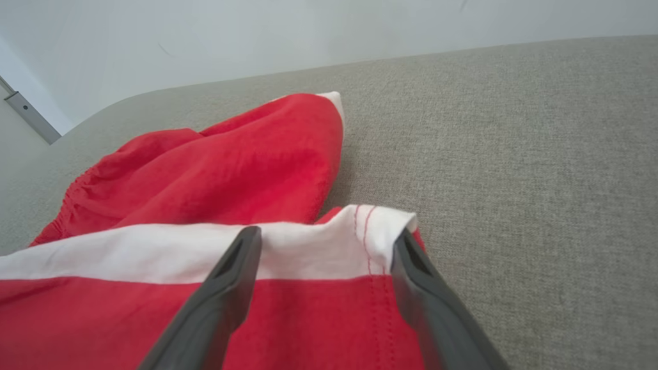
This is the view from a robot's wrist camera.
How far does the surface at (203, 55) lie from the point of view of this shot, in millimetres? 609 millimetres.
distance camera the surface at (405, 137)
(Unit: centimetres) 19.2 centimetres.
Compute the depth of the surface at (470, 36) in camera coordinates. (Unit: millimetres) 427 millimetres.
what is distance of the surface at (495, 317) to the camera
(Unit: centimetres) 10.3 centimetres.
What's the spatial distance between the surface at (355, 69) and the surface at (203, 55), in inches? 16.6 inches.
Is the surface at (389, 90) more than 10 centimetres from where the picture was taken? Yes.
